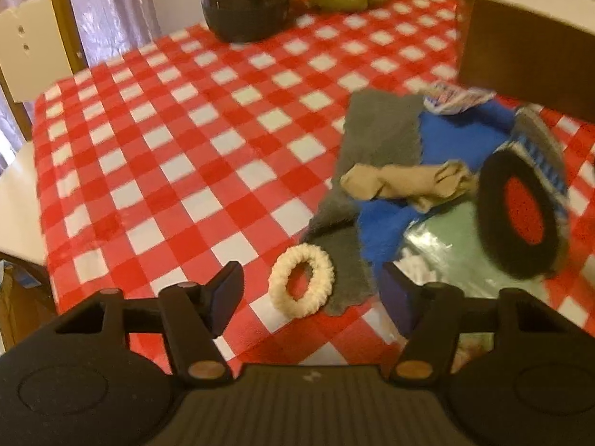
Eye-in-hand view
- Could you tell me the width of the cream scrunchie at (319, 287) in cm?
- 4.1 cm
- Give the 3D distance separating the red-and-white checked cloth at (187, 154) and the blue cloth at (470, 135). Use cm.
- 27.6 cm
- Estimate the camera's range to the red-and-white checked cloth at (187, 154). Use cm.
- 32.6 cm
